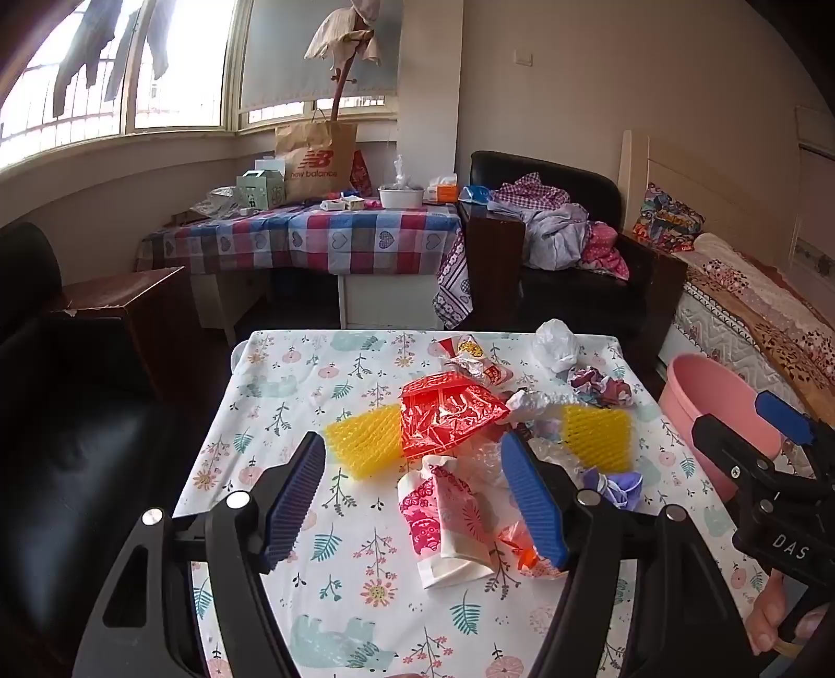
the pink-and-white wrapper @ (442, 525) is the destination; in depth from the camera, the red plastic bag @ (444, 408) goes closer
Along the image's vertical axis, the pink-and-white wrapper @ (442, 525) is displaced from the red plastic bag @ (444, 408) in this direction: down.
